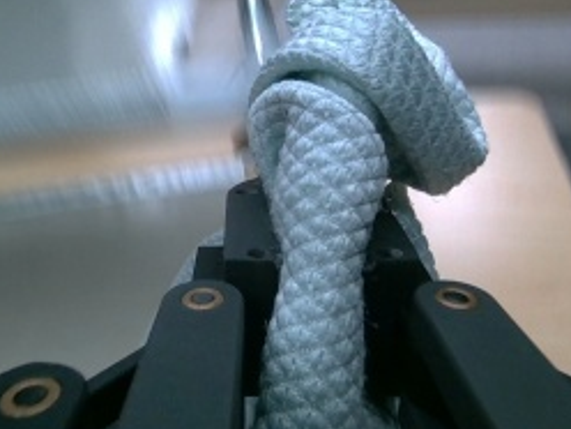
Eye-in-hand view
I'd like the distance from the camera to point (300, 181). About 82 mm
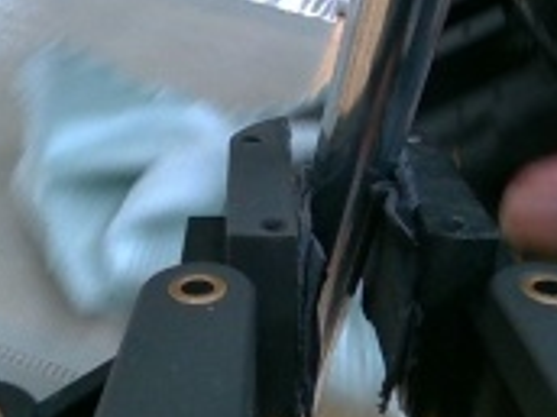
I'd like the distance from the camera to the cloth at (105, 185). About 213 mm
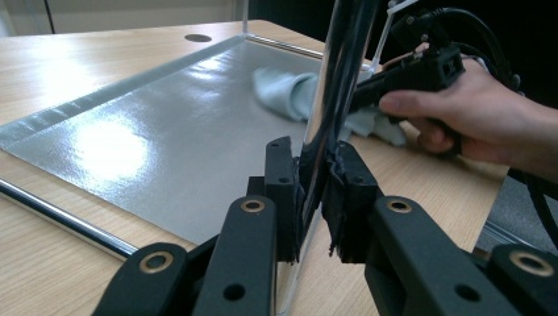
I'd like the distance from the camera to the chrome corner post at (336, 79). About 81 mm
